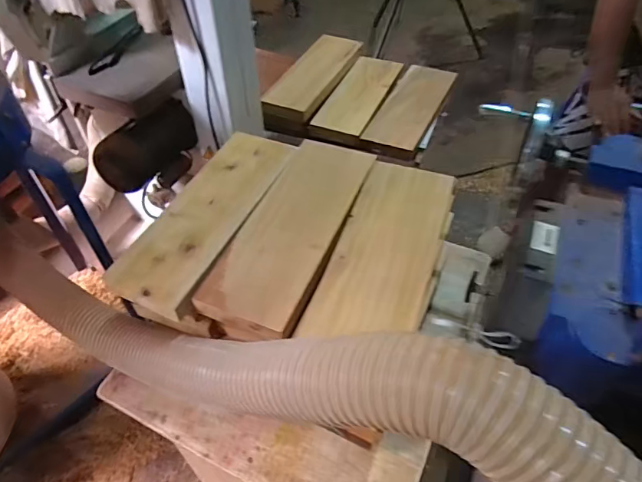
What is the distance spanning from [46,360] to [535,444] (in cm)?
161.0

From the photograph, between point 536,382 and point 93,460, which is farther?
point 93,460

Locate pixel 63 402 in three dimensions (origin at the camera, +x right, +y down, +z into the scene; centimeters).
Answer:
(-82.7, 51.8, 145.1)

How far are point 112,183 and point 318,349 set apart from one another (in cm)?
99.1

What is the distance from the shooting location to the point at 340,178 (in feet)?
3.431

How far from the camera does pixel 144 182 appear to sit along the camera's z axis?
1415 mm

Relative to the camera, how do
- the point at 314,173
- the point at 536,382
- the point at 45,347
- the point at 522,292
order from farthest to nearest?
the point at 45,347, the point at 314,173, the point at 522,292, the point at 536,382

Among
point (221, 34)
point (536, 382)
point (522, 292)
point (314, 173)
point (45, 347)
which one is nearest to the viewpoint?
point (536, 382)

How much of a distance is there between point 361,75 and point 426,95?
1.057ft

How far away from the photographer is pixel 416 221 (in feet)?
3.125

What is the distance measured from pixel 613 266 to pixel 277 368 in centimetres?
50.6

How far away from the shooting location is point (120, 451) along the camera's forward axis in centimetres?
146.8

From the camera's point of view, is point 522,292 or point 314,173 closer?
point 522,292

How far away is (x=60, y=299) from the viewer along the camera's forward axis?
3.638ft

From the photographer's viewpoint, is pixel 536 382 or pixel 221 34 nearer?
pixel 536 382

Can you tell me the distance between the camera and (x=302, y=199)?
101.0cm

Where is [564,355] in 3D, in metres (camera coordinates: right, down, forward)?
(0.334, 0.158, 0.678)

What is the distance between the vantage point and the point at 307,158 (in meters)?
1.091

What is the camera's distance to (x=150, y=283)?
2.924 feet

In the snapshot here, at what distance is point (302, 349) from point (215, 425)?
43.5cm

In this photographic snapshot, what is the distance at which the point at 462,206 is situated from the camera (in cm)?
203.9

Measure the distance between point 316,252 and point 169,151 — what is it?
0.778 m

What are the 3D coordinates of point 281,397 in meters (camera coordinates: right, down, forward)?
(-0.060, 0.233, 0.697)
